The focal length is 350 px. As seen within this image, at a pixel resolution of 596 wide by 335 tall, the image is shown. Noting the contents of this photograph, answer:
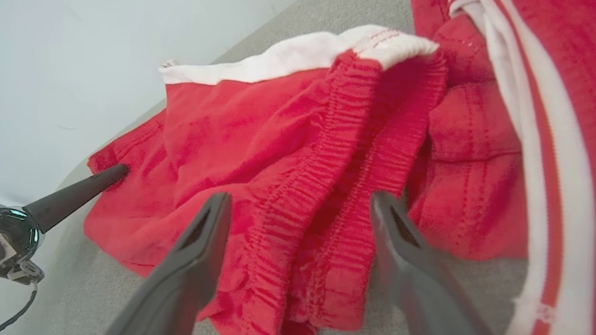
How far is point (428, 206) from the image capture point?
109 millimetres

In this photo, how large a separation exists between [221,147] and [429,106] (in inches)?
4.92

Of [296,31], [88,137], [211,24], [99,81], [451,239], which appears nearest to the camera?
[451,239]

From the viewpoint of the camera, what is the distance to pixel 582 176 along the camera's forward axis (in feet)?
0.279

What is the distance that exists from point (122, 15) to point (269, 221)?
540 millimetres

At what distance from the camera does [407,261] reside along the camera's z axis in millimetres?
79

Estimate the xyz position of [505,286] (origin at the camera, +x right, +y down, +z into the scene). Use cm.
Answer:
(6.2, 3.6, 10.3)

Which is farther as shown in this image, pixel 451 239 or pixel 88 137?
pixel 88 137

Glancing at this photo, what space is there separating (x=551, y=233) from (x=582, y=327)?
22 mm

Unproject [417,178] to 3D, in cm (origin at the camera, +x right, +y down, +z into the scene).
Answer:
(4.3, 0.4, 12.7)

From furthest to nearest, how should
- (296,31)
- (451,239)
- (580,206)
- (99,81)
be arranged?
(99,81), (296,31), (451,239), (580,206)

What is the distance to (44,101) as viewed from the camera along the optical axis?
2.281 ft

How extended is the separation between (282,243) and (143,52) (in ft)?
1.864

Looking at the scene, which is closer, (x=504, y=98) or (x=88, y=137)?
(x=504, y=98)

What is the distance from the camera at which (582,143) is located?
3.43 inches

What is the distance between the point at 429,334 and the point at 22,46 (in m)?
0.750

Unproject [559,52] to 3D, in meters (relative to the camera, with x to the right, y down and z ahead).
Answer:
(0.075, -0.033, 0.098)

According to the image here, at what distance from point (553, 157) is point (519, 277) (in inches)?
1.46

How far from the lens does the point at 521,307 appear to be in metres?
0.085

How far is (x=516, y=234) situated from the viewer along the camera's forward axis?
0.099 meters

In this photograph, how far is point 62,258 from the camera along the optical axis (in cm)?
39.8

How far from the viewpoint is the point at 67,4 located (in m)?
0.519

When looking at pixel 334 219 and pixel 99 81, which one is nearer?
pixel 334 219
